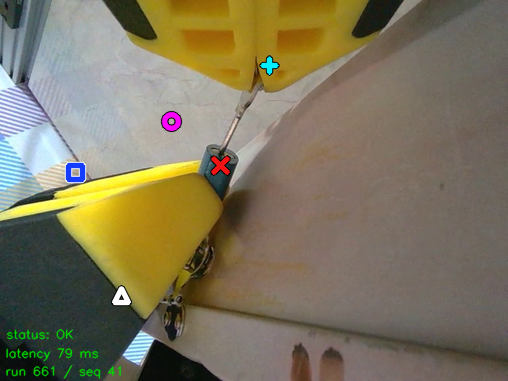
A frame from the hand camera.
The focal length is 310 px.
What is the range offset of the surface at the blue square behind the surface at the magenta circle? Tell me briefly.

About 0.364 metres further away.

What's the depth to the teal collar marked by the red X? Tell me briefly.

Depth: 0.095 metres.

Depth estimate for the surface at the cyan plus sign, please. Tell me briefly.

Around 0.075 metres.

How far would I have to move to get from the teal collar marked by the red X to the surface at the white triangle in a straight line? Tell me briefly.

Straight line: 0.045 metres.

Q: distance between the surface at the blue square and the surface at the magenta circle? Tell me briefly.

Looks like 0.488 metres.

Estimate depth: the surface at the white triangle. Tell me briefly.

The depth is 0.077 metres.

